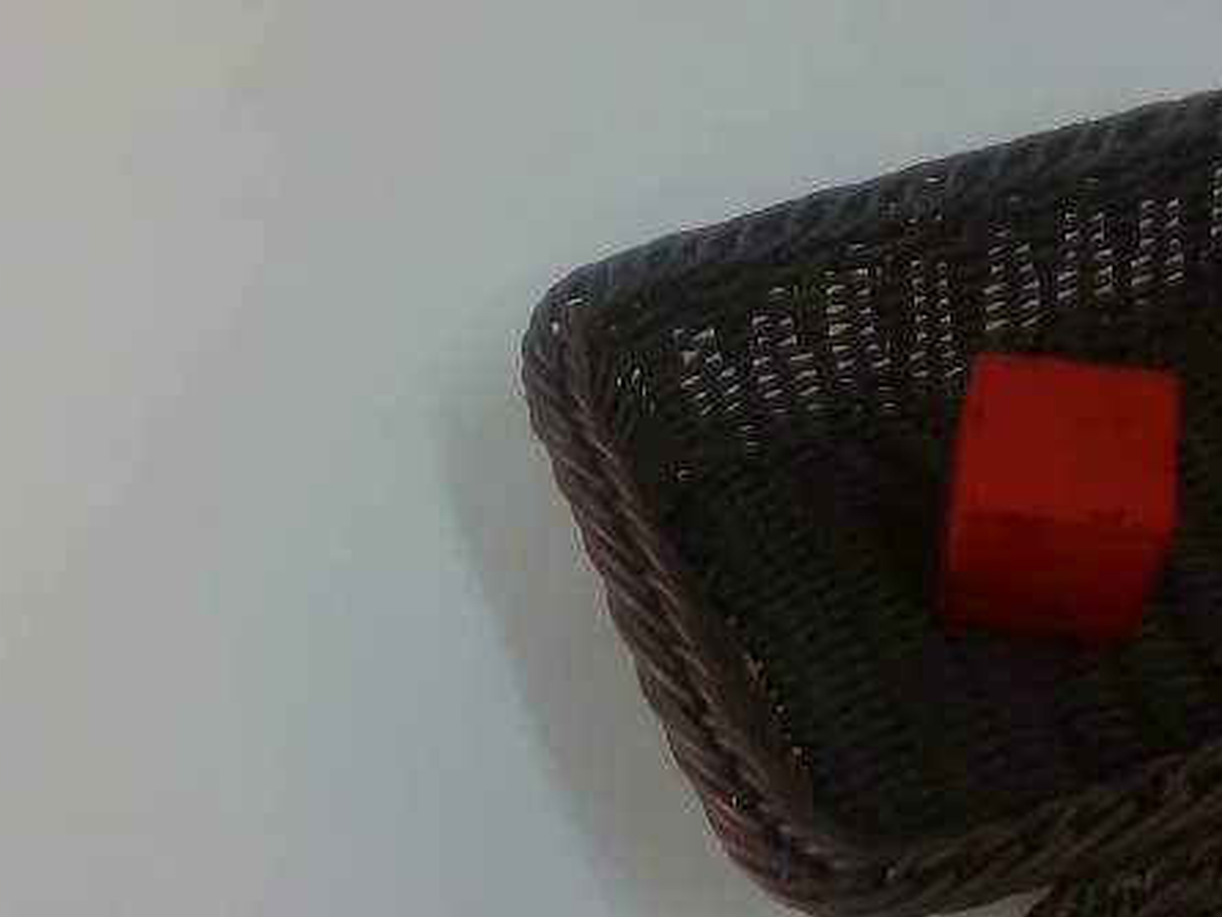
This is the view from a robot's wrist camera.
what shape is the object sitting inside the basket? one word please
cube
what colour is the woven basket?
the basket is dark brown.
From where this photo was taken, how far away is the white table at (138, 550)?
46.5 cm, roughly.
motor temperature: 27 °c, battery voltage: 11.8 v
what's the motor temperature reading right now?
27 °c
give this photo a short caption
red cube in a dark woven basket
